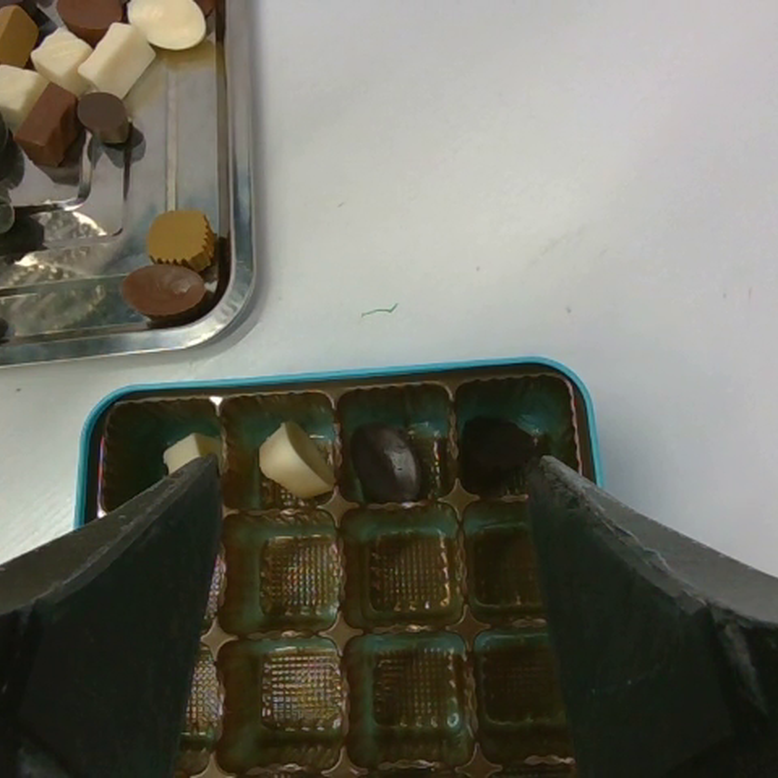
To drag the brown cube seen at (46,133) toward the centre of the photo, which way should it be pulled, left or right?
right

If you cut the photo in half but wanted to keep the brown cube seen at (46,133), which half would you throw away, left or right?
right

